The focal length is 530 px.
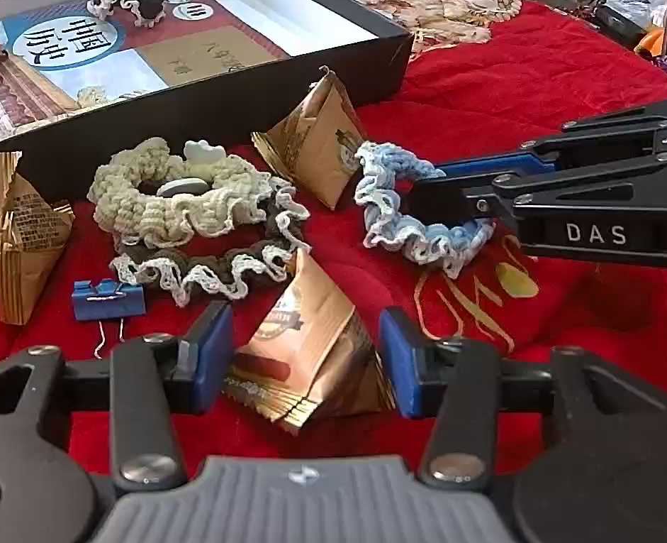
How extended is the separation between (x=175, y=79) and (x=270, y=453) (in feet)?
0.699

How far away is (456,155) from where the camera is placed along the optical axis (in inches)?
10.59

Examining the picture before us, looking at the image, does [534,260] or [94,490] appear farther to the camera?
[534,260]

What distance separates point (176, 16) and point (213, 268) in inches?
9.38

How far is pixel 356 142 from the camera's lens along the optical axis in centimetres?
22.8

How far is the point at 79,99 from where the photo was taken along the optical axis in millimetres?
246

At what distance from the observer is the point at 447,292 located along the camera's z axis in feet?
0.671

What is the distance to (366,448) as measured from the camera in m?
0.157

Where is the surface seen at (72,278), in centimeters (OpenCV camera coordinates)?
(-9.7, 0.5, 18.0)

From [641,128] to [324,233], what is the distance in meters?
0.140

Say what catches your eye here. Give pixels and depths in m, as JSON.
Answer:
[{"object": "cream scrunchie", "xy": [170, 199], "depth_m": 0.183}, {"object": "brown triangular packet", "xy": [312, 348], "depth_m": 0.135}, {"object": "brown-and-white scrunchie", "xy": [213, 270], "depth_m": 0.179}, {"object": "shallow black box", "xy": [113, 142], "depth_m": 0.199}, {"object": "blue scrunchie", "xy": [380, 199], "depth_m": 0.201}, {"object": "blue binder clip", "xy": [108, 297], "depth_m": 0.171}]

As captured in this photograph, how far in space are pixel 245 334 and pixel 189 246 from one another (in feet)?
0.129

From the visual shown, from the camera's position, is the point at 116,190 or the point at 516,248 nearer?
the point at 116,190

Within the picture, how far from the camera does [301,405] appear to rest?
0.130 meters

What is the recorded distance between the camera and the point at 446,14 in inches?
16.65

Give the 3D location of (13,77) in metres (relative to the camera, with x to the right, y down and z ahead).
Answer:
(-0.188, -0.108, 0.252)

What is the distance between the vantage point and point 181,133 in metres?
0.219

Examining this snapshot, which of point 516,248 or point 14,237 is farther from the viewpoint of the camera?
point 516,248
